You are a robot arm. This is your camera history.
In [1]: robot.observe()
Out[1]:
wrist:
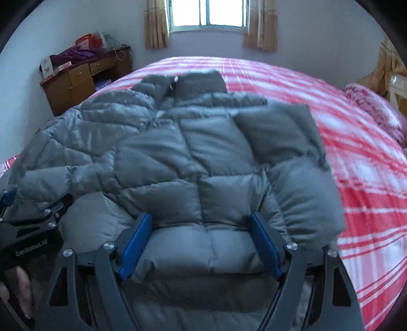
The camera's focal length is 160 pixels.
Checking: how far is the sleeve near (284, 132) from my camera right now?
Roughly 0.141m

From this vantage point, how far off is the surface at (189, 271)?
Roughly 0.078m

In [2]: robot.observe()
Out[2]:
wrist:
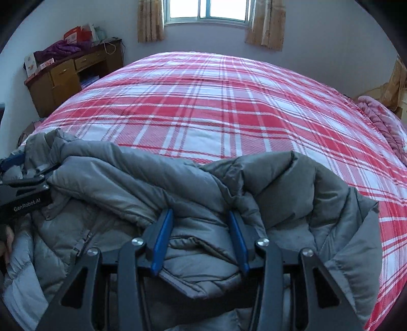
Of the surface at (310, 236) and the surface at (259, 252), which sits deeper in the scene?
The surface at (310, 236)

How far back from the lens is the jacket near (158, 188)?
Roughly 0.113m

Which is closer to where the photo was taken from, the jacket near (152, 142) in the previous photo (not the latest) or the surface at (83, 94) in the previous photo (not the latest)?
The jacket near (152, 142) in the previous photo (not the latest)

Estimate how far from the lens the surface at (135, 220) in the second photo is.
Roughly 0.102m

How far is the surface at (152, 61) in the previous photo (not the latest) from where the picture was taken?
Roughly 1.626m

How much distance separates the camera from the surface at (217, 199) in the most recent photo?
Roughly 0.113m

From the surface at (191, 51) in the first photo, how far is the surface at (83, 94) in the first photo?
Roughly 1.351m

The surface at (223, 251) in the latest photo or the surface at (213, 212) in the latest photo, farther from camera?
The surface at (213, 212) in the latest photo

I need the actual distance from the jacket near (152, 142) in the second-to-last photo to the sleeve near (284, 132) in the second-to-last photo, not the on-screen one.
Roughly 0.136m

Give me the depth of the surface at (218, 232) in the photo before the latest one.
Roughly 0.098m

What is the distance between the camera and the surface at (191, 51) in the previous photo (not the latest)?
Roughly 1.491m

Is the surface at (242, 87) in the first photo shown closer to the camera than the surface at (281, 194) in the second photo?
No

